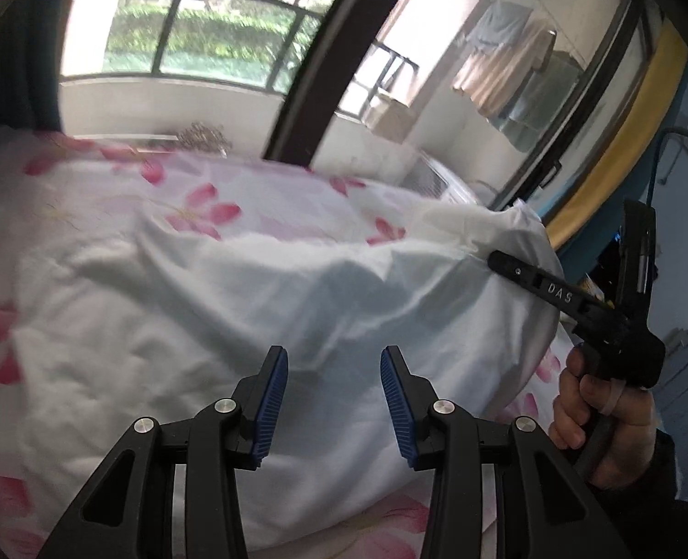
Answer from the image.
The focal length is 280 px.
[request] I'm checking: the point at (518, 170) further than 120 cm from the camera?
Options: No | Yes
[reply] No
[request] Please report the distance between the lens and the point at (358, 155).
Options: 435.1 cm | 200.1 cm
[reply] 200.1 cm
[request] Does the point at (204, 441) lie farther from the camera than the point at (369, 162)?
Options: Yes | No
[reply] No
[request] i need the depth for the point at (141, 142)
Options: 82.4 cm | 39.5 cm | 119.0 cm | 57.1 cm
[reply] 119.0 cm
